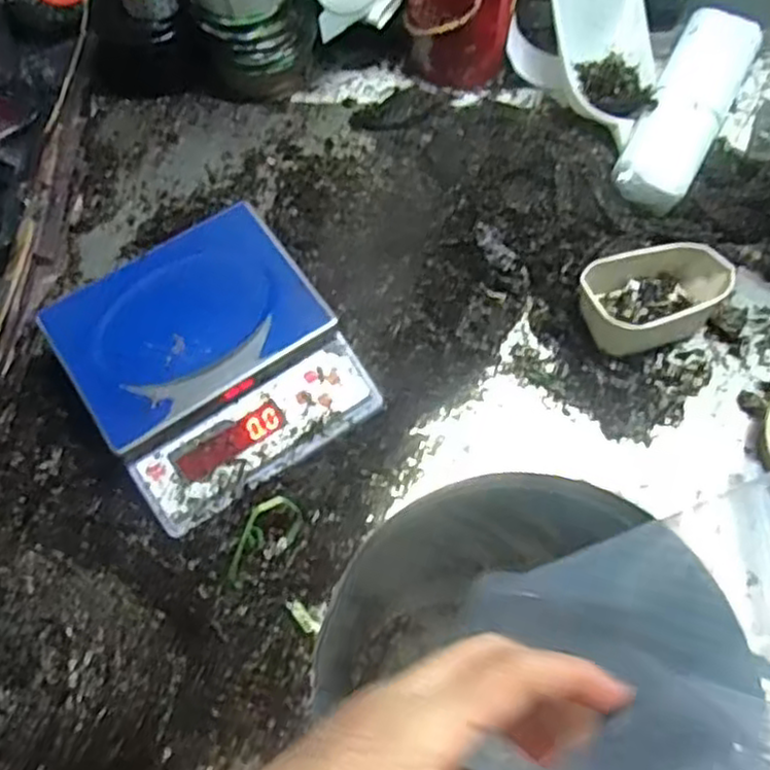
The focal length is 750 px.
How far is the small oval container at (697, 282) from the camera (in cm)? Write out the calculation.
Edges: (579, 312), (736, 276)
Physical size ~ 19.8 cm
Apparent size = sqrt((736 - 579)**2 + (312 - 276)**2) = 161 px
Depth = focal length * physical size / apparent size = 750 * 19.8 / 161 = 92.2 cm
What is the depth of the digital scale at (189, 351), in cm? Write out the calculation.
Edges: (135, 258), (275, 476)
Physical size ~ 29.5 cm
Apparent size = sqrt((275 - 135)**2 + (476 - 258)**2) = 259 px
Depth = focal length * physical size / apparent size = 750 * 29.5 / 259 = 85.4 cm
